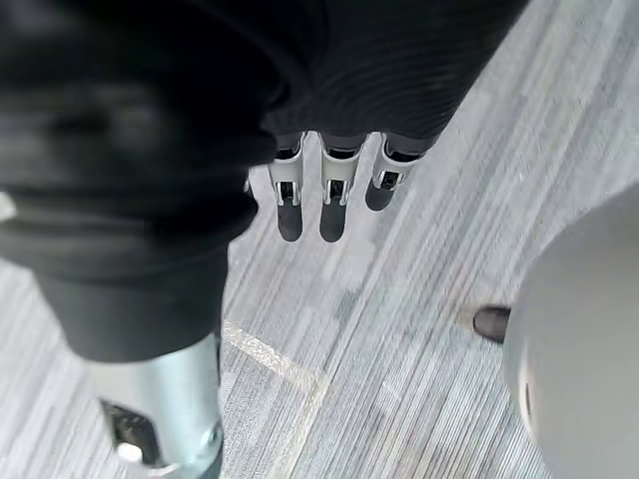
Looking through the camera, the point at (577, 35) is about 20.8 in away.
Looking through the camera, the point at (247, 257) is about 27.0 in away.
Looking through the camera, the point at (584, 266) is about 6.1 in away.
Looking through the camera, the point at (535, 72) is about 21.3 in away.
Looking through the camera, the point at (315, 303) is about 23.8 in away.
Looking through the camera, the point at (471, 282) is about 20.4 in away.
